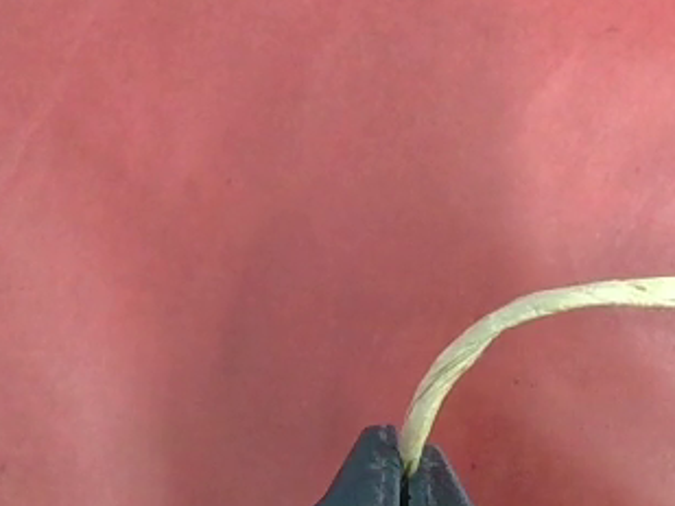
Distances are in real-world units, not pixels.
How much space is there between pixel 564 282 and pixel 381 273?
0.039 m

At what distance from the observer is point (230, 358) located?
17.5 centimetres

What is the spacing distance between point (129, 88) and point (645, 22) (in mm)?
113

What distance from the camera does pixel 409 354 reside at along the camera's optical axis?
0.175 meters

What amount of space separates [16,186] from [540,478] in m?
0.121

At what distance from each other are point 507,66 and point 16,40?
103mm

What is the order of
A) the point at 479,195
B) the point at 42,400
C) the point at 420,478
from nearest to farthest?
the point at 420,478
the point at 42,400
the point at 479,195

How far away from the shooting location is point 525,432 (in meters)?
0.169

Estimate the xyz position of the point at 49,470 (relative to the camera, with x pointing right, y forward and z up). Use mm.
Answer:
(-54, 160, -41)

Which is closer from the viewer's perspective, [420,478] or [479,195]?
[420,478]

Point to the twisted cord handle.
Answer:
(658, 293)

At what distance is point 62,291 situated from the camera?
0.175 metres

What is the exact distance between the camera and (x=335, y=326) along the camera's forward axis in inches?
6.99

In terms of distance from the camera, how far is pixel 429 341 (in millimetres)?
175

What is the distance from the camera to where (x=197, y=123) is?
186mm

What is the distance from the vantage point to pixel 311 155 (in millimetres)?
187

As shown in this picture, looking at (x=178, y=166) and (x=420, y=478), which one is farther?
(x=178, y=166)

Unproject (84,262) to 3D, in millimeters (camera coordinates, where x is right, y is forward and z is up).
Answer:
(-50, 176, -2)
